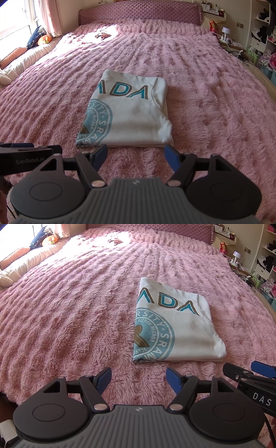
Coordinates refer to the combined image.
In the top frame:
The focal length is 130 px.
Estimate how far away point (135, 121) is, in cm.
32.9
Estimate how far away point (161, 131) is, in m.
0.311
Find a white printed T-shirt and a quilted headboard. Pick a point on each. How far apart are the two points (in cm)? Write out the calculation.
White printed T-shirt: pixel (127, 117), depth ≈ 34.1 cm
Quilted headboard: pixel (138, 14), depth ≈ 157.3 cm
Difference across the image ≈ 159.8 cm
Depth difference = 157.3 − 34.1 = 123.2 cm
Total distance = √(difference across the image² + depth difference²) = √(159.8² + 123.2²) = 201.8 cm
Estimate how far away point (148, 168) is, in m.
0.267
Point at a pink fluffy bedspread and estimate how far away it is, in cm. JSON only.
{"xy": [207, 96], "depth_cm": 40.4}
